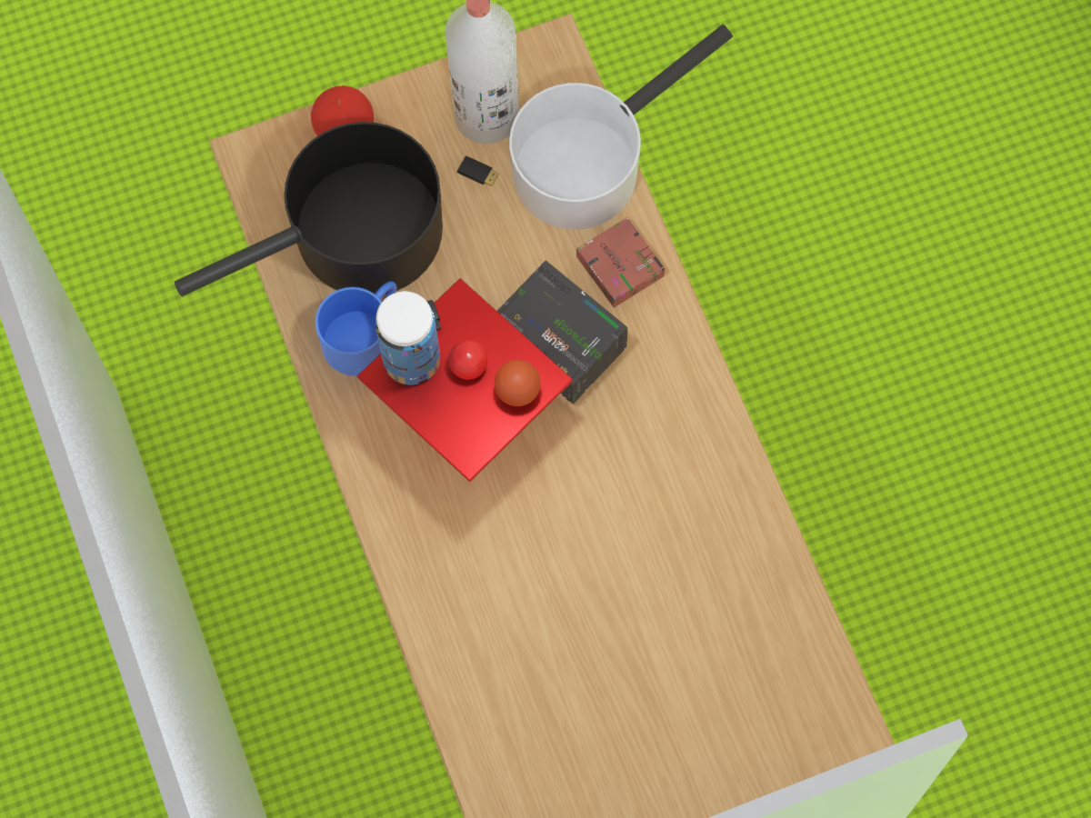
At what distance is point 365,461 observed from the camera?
308.2 cm

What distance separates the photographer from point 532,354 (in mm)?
2992

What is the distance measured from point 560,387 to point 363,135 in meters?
0.450

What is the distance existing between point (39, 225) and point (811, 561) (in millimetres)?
1609

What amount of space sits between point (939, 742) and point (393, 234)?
103.4 cm

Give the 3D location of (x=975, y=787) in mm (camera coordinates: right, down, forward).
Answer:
(657, 578, 3682)

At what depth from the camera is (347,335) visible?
3.135 metres

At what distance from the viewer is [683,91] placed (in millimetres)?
4080

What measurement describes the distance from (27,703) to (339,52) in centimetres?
121.6

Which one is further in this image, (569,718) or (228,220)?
(228,220)

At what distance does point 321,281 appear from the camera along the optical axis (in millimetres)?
3165

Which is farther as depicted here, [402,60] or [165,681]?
[402,60]

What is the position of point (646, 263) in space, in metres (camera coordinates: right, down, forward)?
(0.132, -0.190, 3.137)

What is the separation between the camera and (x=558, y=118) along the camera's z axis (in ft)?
10.601

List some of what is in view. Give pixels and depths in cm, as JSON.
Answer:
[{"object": "jar", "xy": [407, 338], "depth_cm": 284.5}, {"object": "bottle", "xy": [483, 70], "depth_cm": 302.9}]

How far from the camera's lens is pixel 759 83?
408.3 centimetres

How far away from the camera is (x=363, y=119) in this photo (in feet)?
10.410
